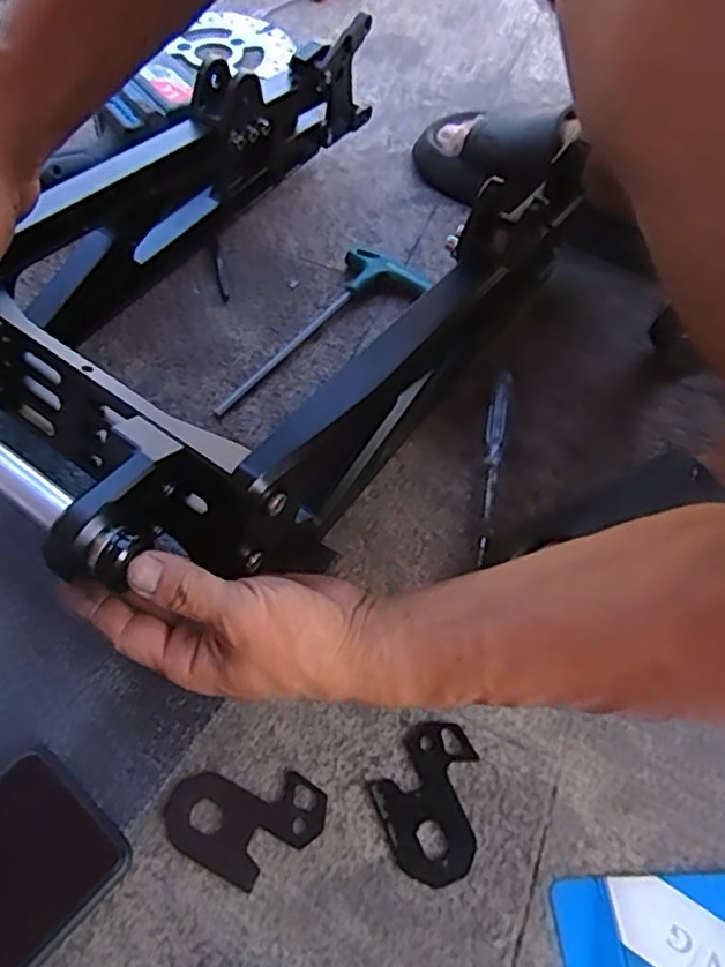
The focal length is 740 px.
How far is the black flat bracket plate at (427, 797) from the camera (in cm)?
37.1
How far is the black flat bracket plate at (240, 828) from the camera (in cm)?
35.9
